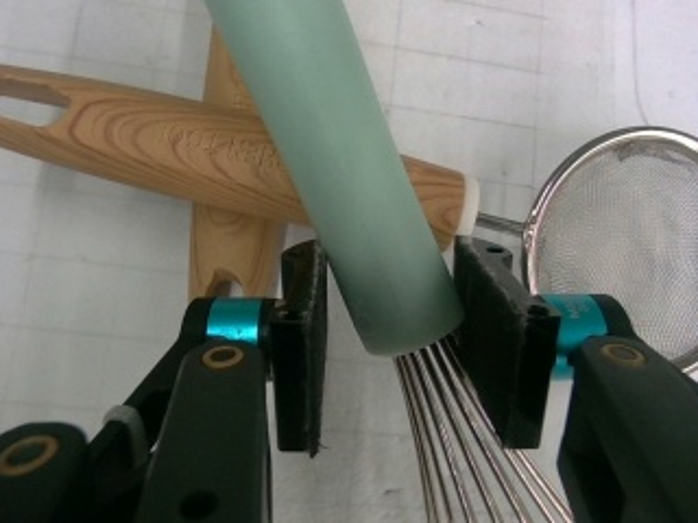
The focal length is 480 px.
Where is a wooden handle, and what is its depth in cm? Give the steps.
Position in the image: (179, 147)
Edge pixels: (113, 179), (134, 87)
Size in the image = √((134 − 113)² + (179 − 87)²) = 94 px
Real size ≈ 2.1 cm
Distance = focal length × real size ÷ size in the image = 480 × 2.1 ÷ 94 = 10.7 cm
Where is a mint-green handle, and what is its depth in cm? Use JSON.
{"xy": [289, 38], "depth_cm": 7.6}
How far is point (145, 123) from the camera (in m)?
0.101
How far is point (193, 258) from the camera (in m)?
0.122
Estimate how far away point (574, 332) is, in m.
0.075
